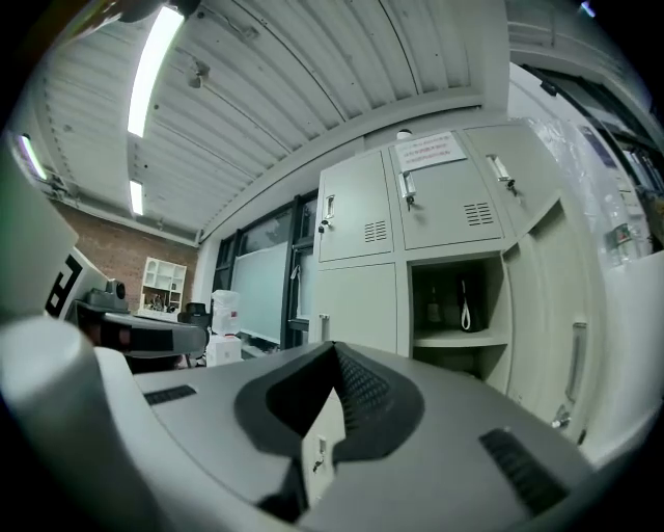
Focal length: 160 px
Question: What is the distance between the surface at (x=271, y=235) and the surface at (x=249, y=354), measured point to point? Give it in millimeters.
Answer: 1857mm

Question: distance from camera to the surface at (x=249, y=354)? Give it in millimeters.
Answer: 2045mm

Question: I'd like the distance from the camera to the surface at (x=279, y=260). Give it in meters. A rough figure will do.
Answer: 1.94m

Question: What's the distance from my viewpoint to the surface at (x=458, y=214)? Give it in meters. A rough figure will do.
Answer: 0.34m

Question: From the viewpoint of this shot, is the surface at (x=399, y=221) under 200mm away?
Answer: nope

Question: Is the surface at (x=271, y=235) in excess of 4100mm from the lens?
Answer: nope

